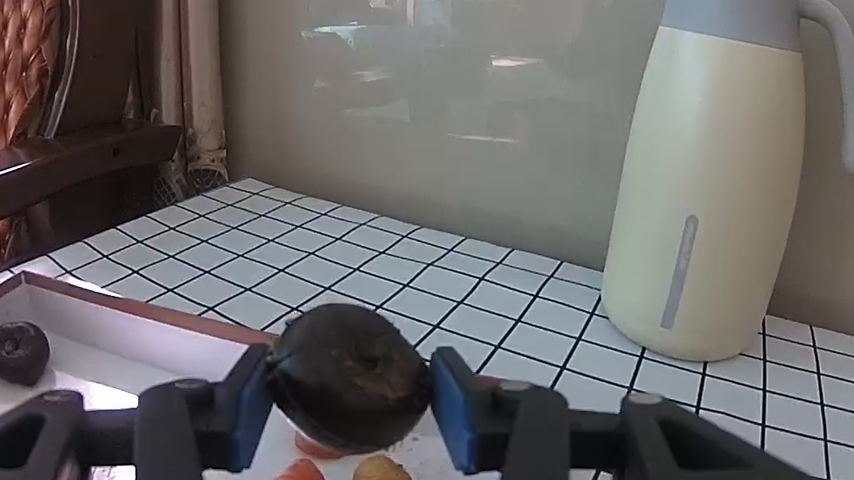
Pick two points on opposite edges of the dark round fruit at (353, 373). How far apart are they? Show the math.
Actual size: about 3.2 cm
Endpoints: (291, 422), (403, 335)
Size in pixels = sqrt((403 - 291)^2 + (422 - 335)^2) = 142 px
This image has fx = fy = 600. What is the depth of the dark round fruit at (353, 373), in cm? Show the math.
Distance from the camera = focal length * actual size / size in pixels = 600 * 3.2 / 142 = 13.5 cm
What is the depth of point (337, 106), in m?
0.633
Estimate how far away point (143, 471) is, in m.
0.068
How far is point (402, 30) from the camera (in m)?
0.563
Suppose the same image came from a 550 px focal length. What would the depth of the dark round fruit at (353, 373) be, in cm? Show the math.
Distance from the camera = focal length * actual size / size in pixels = 550 * 3.2 / 142 = 12.4 cm
